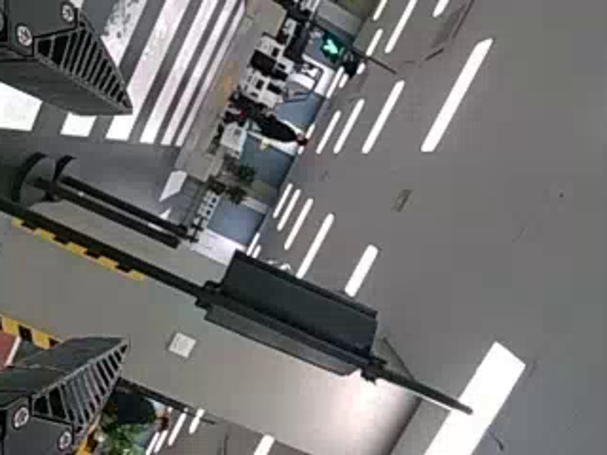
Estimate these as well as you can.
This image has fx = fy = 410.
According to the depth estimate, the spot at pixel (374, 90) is 7.9 metres from the camera.
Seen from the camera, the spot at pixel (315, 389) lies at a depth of 2.5 metres.
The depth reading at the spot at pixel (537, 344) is 2.1 metres.
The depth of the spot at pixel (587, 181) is 2.3 metres.
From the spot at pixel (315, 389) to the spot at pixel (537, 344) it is 1.2 metres.
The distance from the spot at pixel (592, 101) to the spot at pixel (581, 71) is 0.4 metres.
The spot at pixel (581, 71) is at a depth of 2.8 metres.
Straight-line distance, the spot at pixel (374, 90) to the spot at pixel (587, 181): 6.1 metres.
